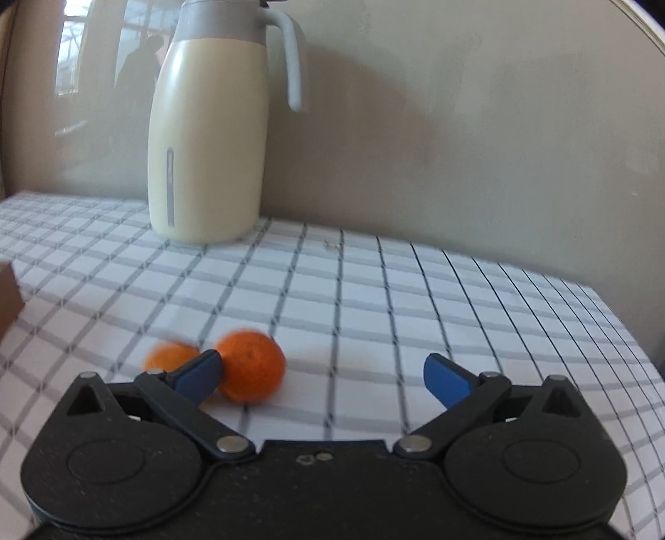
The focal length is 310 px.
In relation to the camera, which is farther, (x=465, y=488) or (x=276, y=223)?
(x=276, y=223)

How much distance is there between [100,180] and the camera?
40.2 cm

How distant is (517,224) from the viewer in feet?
1.29

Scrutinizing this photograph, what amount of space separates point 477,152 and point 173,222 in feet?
1.25

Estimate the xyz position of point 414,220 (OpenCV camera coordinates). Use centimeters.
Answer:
(12.2, -8.6, 41.0)

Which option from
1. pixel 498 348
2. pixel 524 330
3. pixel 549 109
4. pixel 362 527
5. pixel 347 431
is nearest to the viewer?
pixel 362 527

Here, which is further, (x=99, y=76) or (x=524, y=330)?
(x=99, y=76)

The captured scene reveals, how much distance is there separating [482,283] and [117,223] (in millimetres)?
468

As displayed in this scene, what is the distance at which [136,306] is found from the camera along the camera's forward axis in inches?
8.56

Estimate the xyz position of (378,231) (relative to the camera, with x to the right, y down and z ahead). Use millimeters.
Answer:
(74, -70, 422)

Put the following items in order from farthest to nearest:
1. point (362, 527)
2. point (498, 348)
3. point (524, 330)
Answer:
point (524, 330), point (498, 348), point (362, 527)

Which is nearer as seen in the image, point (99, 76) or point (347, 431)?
point (347, 431)

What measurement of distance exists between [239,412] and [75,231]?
0.33 metres

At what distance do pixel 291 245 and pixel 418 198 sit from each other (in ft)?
0.61

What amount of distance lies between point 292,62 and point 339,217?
8.76 inches

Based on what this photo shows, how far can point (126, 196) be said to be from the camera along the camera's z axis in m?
0.42

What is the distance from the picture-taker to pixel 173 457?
0.157 ft

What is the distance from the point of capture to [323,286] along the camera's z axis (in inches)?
11.26

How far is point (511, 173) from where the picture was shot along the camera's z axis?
0.36 m

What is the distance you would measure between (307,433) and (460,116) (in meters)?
0.39

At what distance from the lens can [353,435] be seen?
0.533 feet

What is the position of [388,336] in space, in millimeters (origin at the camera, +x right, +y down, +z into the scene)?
(51, 43, 242)

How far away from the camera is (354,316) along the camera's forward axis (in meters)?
0.26
